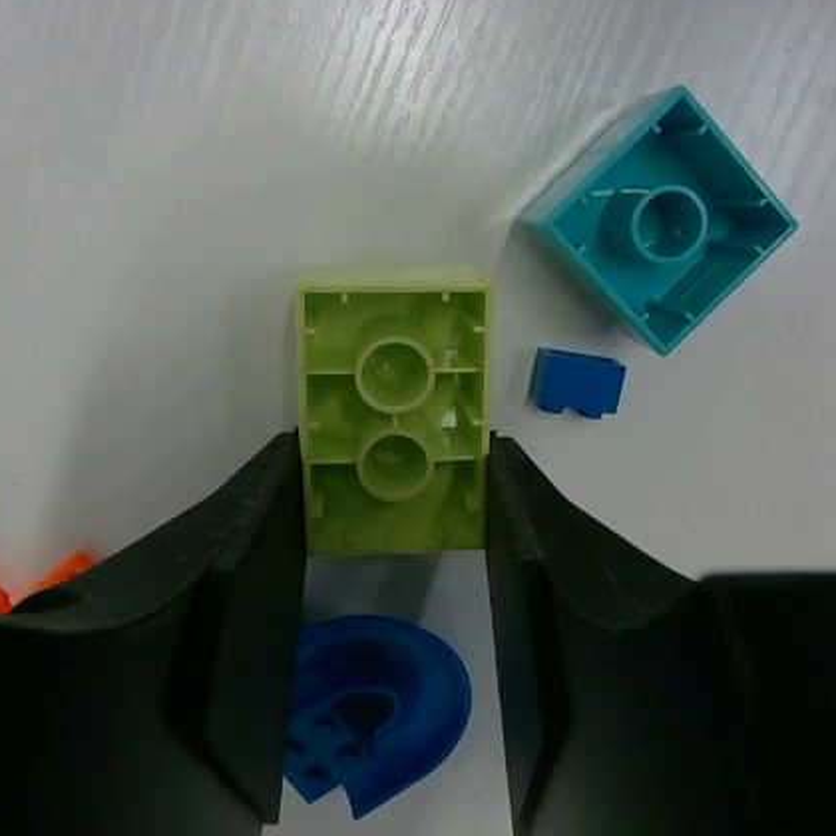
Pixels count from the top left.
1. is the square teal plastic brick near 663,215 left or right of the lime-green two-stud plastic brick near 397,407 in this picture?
right
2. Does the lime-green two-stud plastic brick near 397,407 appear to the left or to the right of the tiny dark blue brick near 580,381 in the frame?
left
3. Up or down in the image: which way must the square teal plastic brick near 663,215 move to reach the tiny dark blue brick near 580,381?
down
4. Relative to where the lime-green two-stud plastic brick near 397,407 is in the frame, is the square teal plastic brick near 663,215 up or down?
up
